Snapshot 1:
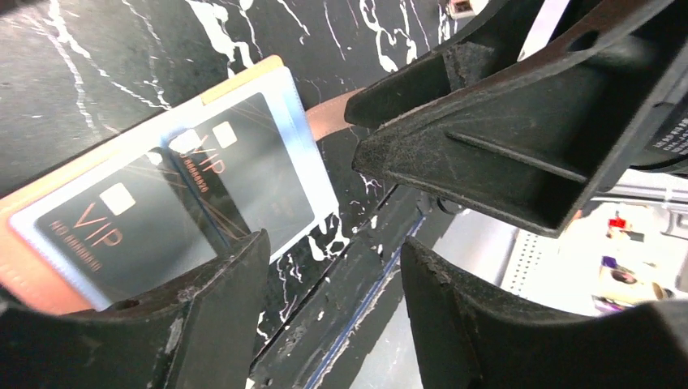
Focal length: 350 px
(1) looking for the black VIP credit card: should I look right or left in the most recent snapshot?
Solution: left
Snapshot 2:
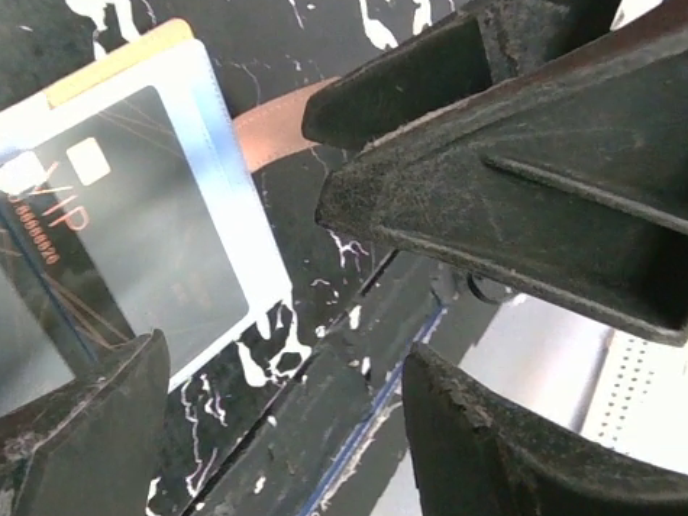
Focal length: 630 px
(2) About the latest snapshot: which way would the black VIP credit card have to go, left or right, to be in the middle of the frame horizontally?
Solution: right
